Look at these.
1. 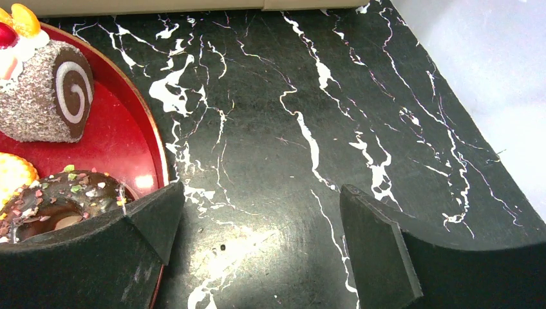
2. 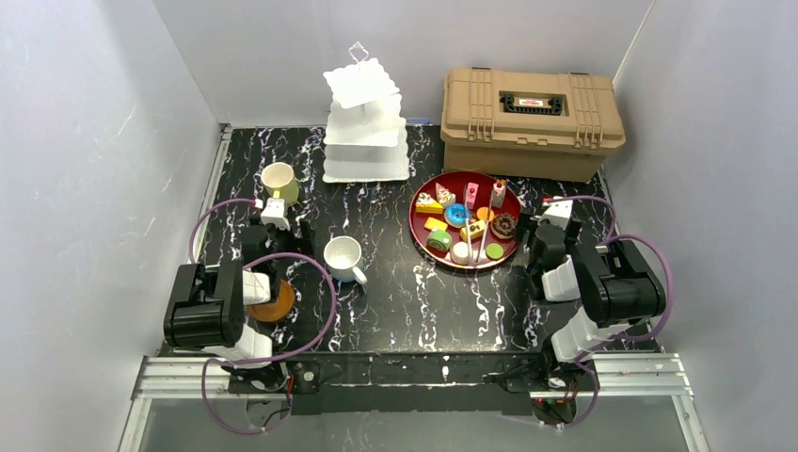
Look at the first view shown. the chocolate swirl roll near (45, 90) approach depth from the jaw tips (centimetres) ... 4.3
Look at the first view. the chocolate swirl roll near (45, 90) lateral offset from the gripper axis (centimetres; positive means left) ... 11.5
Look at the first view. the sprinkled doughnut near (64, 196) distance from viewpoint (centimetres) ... 13.7
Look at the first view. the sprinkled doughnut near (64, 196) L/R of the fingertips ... left
